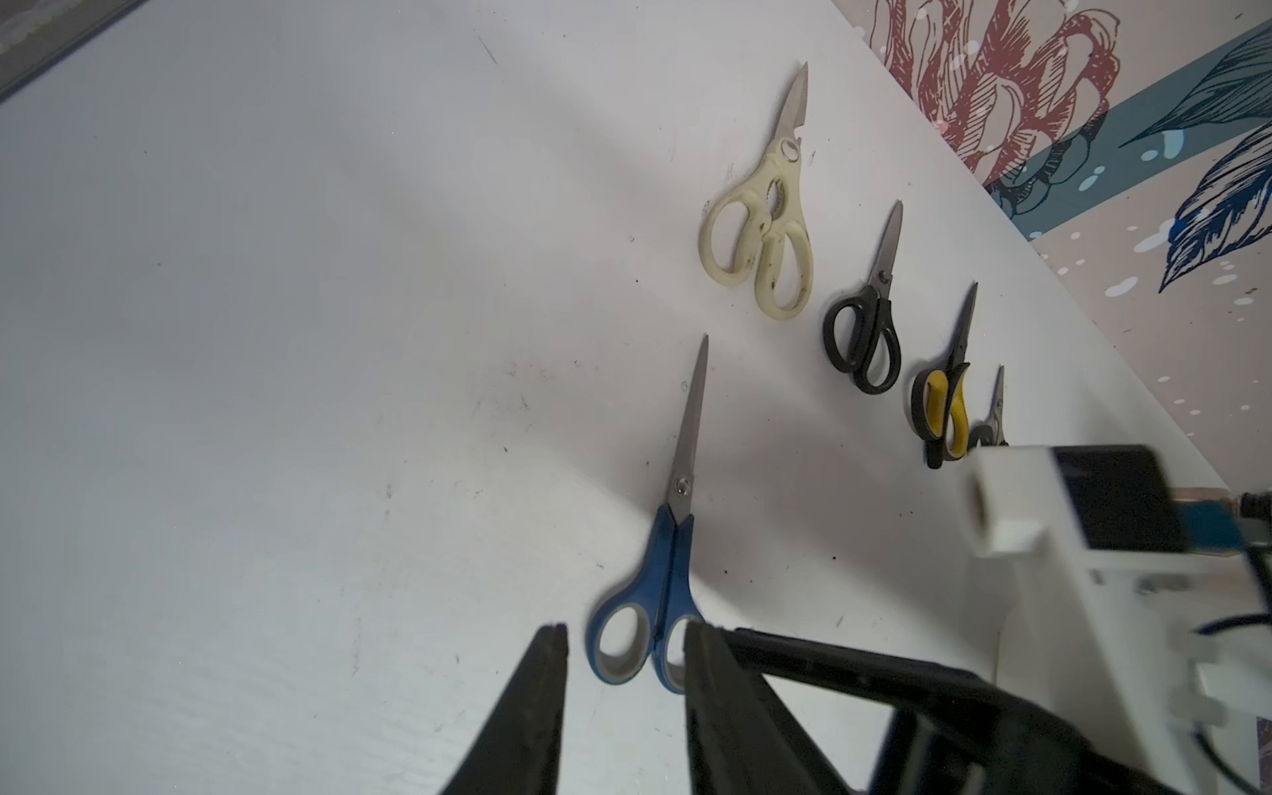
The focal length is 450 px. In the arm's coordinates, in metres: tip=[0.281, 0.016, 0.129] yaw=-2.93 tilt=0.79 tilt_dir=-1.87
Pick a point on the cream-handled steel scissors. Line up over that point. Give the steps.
Cream-handled steel scissors: at (775, 227)
Spot straight below the gripper: (510, 560)
Error right in the image: about 0.162 m
Error up in the image: about 0.187 m
Image right, in the arm's axes = (cos(yaw), sin(yaw)) = (cos(-2.93), sin(-2.93)) = (-0.978, -0.210)
Image up, in the arm's axes = (-sin(yaw), cos(yaw)) = (0.210, -0.978)
Move = error right * image right + error up * image up = 0.162 * (-0.978, -0.210) + 0.187 * (0.210, -0.978) = (-0.119, -0.217) m
New position = tip + move = (0.281, 0.016) + (-0.119, -0.217) = (0.162, -0.201) m
Distance to move = sqrt((-0.119)^2 + (-0.217)^2) = 0.247 m
Lined up already (within 0.02 m)? 0.247 >= 0.02, so no
